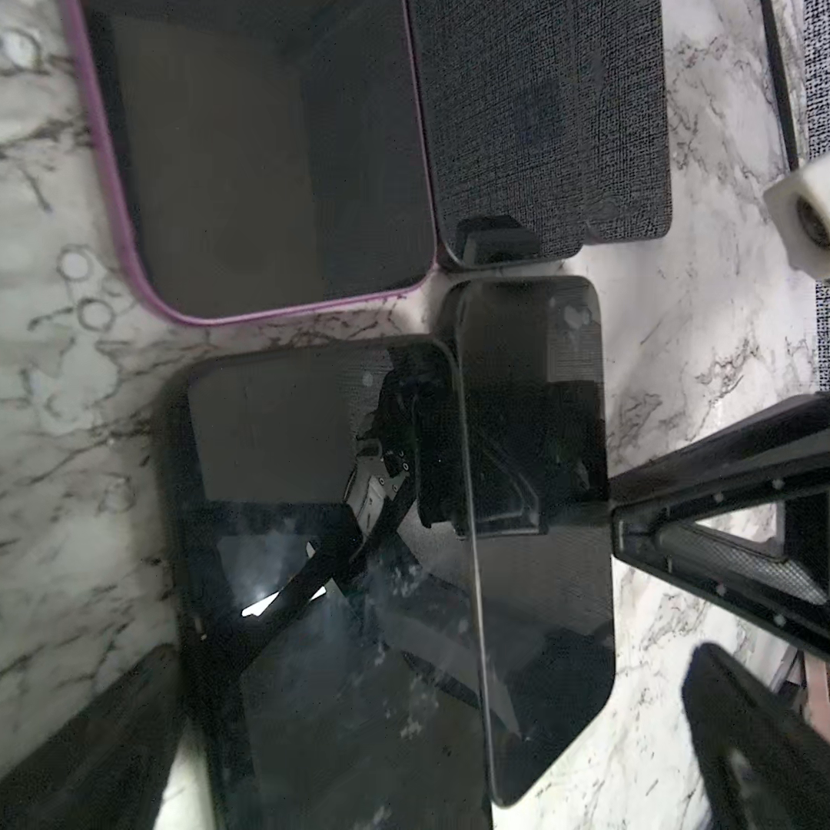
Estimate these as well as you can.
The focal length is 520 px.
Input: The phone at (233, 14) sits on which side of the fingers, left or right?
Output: Left
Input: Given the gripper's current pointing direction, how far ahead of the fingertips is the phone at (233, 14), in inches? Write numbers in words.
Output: Two inches
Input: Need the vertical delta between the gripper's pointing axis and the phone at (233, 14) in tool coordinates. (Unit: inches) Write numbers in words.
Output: Four inches up
